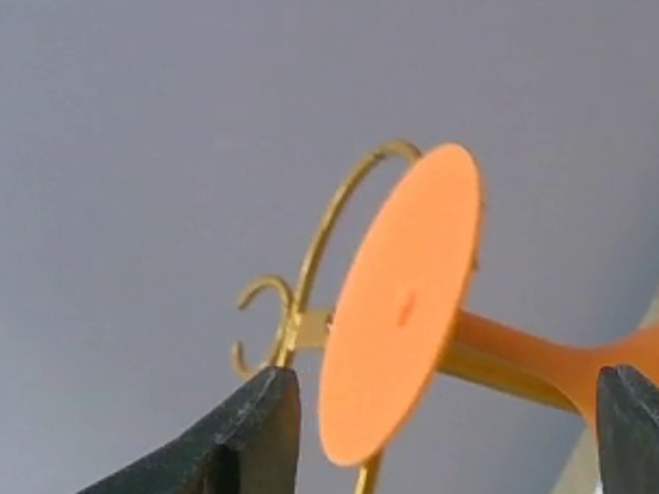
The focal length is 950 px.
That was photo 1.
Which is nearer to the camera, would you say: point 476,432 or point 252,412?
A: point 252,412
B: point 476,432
A
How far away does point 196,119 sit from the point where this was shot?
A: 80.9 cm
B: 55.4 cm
B
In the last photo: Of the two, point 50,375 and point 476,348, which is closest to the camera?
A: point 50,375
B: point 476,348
B
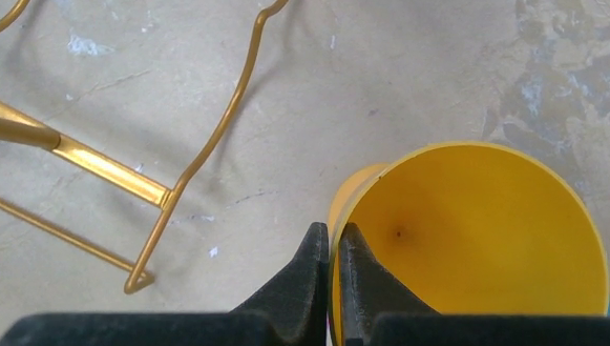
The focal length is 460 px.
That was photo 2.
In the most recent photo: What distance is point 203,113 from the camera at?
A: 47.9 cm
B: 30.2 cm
B
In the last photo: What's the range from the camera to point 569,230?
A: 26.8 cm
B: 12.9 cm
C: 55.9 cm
B
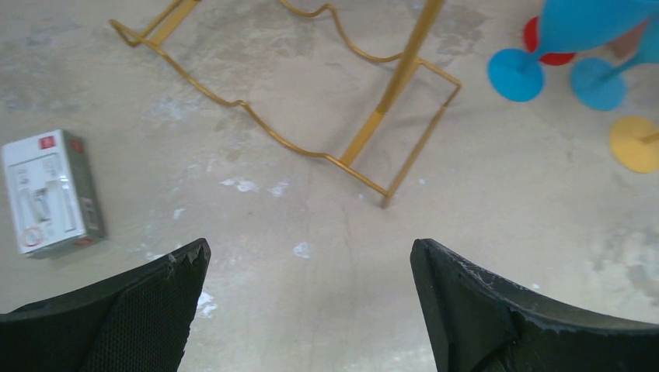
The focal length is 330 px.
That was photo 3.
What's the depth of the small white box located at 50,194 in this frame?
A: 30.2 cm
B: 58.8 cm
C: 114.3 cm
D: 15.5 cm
A
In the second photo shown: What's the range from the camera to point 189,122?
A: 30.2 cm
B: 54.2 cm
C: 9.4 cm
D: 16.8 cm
A
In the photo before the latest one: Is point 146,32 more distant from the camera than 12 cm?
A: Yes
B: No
A
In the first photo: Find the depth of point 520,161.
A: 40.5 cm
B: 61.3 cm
B
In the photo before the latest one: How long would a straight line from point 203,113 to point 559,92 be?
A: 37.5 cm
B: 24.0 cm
B
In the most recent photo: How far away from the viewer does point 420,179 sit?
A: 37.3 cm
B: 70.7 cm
A
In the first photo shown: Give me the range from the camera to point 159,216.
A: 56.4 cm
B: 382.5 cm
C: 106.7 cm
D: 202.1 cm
A
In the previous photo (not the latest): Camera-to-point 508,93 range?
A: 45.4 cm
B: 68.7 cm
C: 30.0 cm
C
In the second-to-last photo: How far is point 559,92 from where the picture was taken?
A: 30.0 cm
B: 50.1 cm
A
